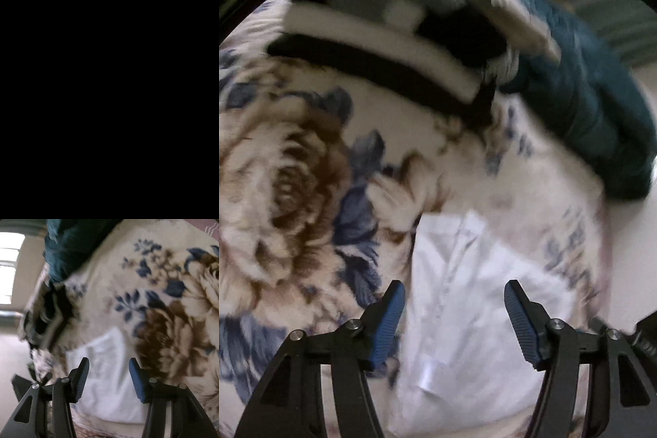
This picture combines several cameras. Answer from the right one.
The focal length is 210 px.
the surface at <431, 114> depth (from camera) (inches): 9.9
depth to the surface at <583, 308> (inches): 15.1
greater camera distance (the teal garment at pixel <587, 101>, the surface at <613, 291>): surface at <613, 291>
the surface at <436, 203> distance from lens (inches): 9.2
